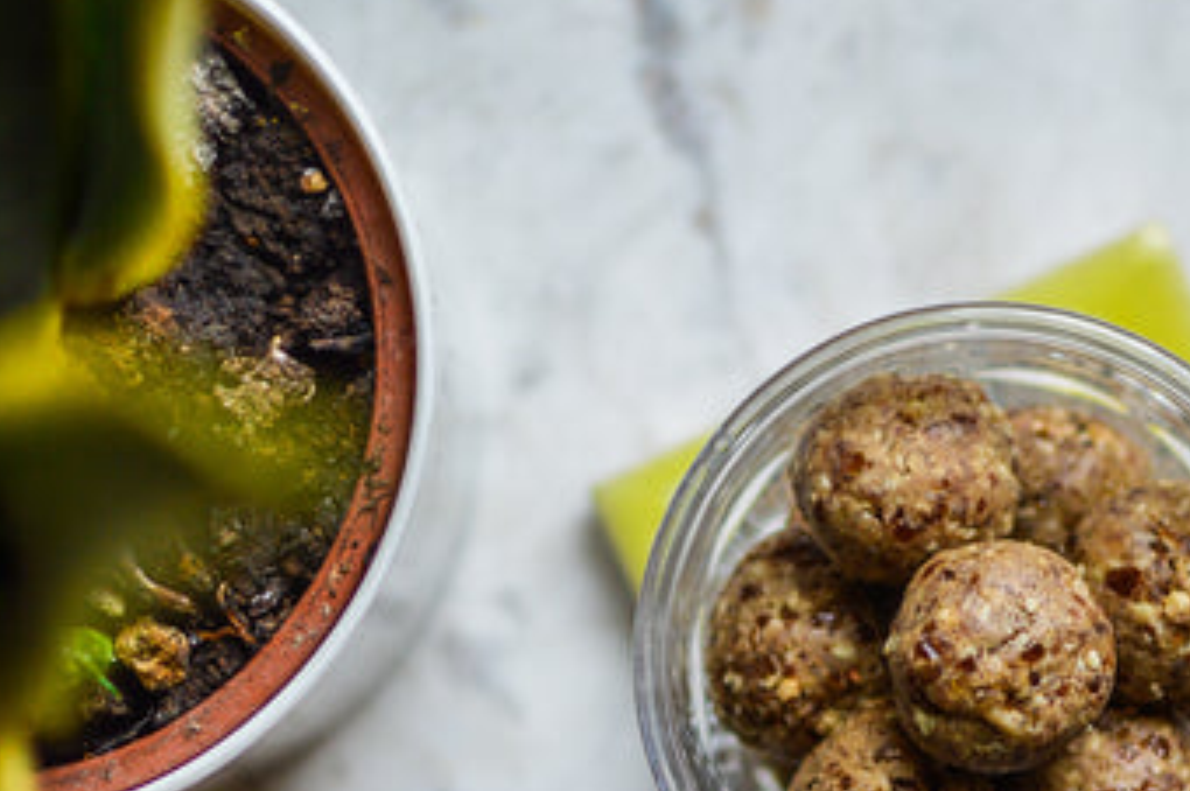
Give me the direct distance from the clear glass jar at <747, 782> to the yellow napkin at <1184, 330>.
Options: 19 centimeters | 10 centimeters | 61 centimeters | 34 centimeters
10 centimeters

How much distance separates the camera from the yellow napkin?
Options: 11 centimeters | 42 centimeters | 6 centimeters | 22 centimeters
42 centimeters

